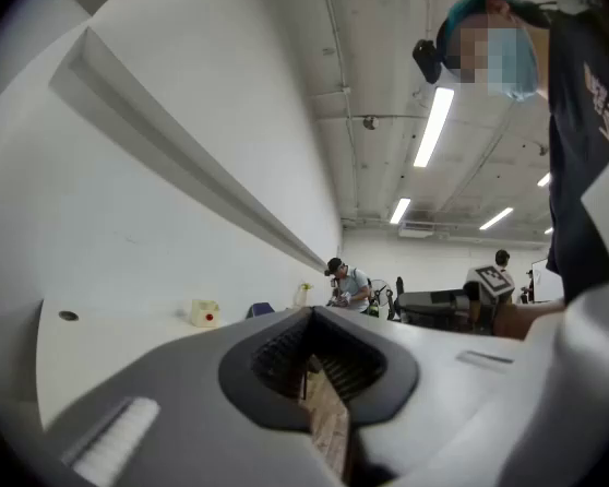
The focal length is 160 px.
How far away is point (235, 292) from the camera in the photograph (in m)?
1.085

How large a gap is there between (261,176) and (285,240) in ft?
3.043

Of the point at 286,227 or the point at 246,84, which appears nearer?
the point at 246,84

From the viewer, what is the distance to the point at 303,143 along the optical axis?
5.130 ft

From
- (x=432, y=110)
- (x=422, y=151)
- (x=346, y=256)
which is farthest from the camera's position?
(x=346, y=256)

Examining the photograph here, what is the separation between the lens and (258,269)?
52.70 inches

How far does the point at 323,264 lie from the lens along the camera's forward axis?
3443 millimetres

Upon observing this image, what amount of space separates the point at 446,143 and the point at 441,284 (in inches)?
173.99

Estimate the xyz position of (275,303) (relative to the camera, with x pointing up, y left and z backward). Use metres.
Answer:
(-0.625, 0.301, -1.672)

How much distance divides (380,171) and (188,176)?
3291 millimetres

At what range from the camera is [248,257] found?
1202 millimetres

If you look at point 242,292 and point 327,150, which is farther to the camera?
point 327,150

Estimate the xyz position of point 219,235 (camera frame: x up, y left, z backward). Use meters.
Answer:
(0.043, 0.506, -0.923)

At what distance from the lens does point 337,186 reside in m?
3.455

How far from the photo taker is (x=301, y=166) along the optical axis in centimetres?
157.4

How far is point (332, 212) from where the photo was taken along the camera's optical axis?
3468 mm

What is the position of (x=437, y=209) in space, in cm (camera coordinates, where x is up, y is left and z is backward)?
(90.3, -371.9, -377.8)

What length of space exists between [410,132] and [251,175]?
2570 millimetres

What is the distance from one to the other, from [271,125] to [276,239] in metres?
1.015

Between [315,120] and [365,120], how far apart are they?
66.5cm

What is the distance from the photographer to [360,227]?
5560mm

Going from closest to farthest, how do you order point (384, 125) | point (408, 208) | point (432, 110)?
point (432, 110) → point (384, 125) → point (408, 208)

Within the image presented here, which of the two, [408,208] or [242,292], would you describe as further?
[408,208]
